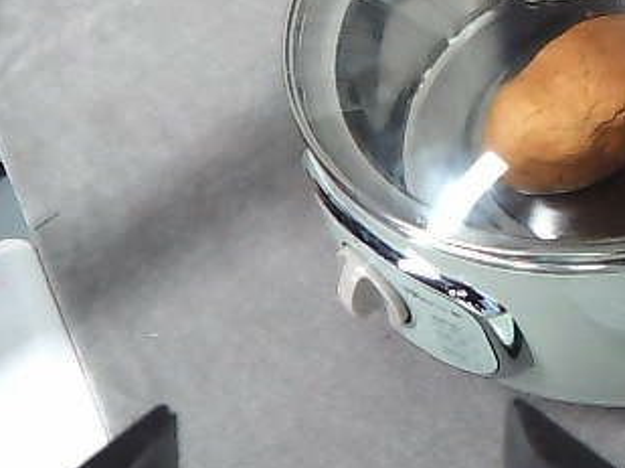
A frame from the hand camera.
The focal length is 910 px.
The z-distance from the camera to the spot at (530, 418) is 12 centimeters.
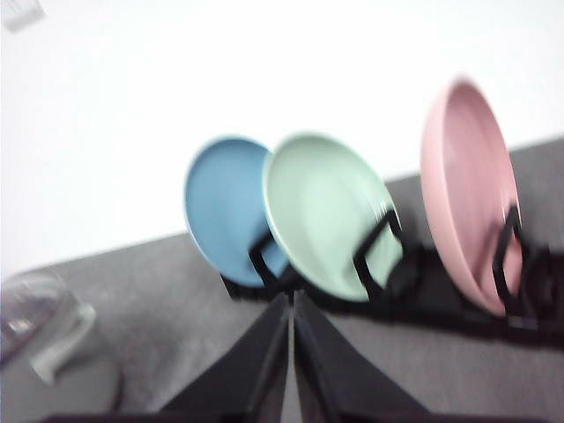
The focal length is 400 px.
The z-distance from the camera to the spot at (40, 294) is 44 centimeters.
